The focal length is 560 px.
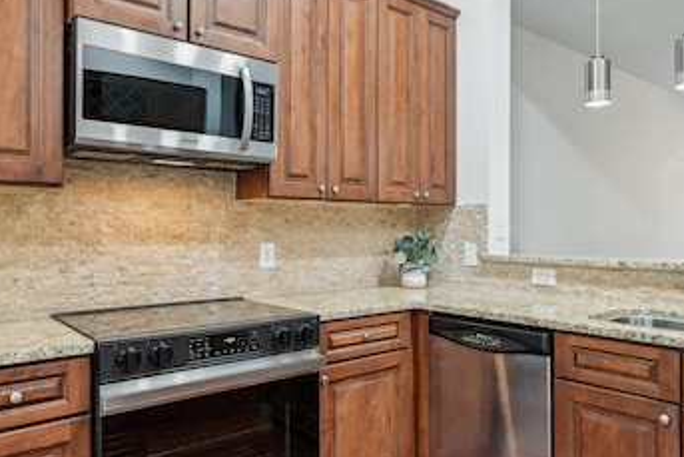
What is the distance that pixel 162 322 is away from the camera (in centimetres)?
200

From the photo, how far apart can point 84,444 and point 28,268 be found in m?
0.80

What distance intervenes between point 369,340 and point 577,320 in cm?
85

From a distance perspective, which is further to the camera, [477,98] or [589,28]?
[589,28]

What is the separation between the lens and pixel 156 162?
7.67 ft

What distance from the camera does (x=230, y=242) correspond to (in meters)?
2.70

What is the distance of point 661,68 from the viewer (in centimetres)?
549

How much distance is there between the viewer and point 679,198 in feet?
21.7

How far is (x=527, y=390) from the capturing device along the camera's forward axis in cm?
216

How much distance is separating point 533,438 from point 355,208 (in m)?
1.53

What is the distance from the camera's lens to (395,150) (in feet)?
9.55

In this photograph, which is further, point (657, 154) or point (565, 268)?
point (657, 154)

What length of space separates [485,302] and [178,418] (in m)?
1.43

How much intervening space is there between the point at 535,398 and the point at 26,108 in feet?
6.81

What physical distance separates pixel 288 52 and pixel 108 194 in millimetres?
986

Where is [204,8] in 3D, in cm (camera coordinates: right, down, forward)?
(-51, -83, 212)

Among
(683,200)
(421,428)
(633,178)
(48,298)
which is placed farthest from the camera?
(683,200)

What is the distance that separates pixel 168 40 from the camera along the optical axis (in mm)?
2023

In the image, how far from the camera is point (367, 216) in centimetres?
324

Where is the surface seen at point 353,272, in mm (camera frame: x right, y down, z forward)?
(76, 250, 3181)

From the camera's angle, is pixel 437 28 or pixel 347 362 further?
pixel 437 28

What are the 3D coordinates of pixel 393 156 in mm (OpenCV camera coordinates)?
(279, -377, 2905)

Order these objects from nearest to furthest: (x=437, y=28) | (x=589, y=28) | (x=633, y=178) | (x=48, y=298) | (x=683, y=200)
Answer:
(x=48, y=298) → (x=437, y=28) → (x=589, y=28) → (x=633, y=178) → (x=683, y=200)
